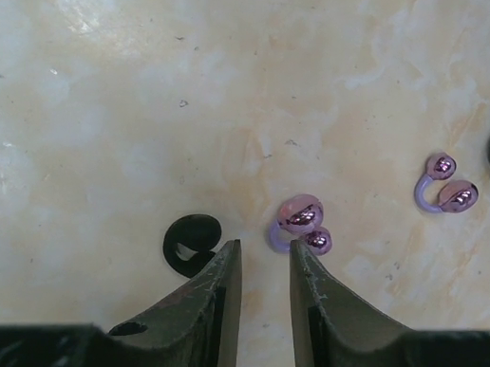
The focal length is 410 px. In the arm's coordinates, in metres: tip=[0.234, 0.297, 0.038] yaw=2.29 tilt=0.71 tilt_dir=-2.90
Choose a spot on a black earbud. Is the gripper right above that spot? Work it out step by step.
Black earbud: at (194, 232)
Where the gripper would land: (243, 231)
Offset right in the image ≈ -0.022 m
Offset up in the image ≈ 0.004 m
Image right, in the arm's axes = (cos(yaw), sin(yaw)) = (cos(2.29), sin(2.29)) = (-0.659, 0.752)
Image up, in the arm's axes = (-sin(yaw), cos(yaw)) = (-0.752, -0.659)
Move = offset right × image right + offset up × image up = -0.022 × (-0.659, 0.752) + 0.004 × (-0.752, -0.659) = (0.011, -0.019) m
Goal = tip + move = (0.234, 0.297) + (0.011, -0.019) = (0.245, 0.278) m
Length of the move = √(0.011² + (-0.019)²) = 0.022 m
Lined up (within 0.02 m)? 0.022 ≥ 0.02, so no
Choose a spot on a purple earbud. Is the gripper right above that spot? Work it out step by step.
Purple earbud: at (300, 215)
Where the gripper would land: (243, 231)
Offset right in the image ≈ 0.021 m
Offset up in the image ≈ 0.008 m
Image right, in the arm's axes = (cos(yaw), sin(yaw)) = (cos(2.29), sin(2.29)) = (-0.659, 0.752)
Image up, in the arm's axes = (-sin(yaw), cos(yaw)) = (-0.752, -0.659)
Move = offset right × image right + offset up × image up = 0.021 × (-0.659, 0.752) + 0.008 × (-0.752, -0.659) = (-0.020, 0.011) m
Goal = tip + move = (0.234, 0.297) + (-0.020, 0.011) = (0.214, 0.308) m
Length of the move = √((-0.020)² + 0.011²) = 0.023 m
Lined up (within 0.02 m)? 0.023 ≥ 0.02, so no
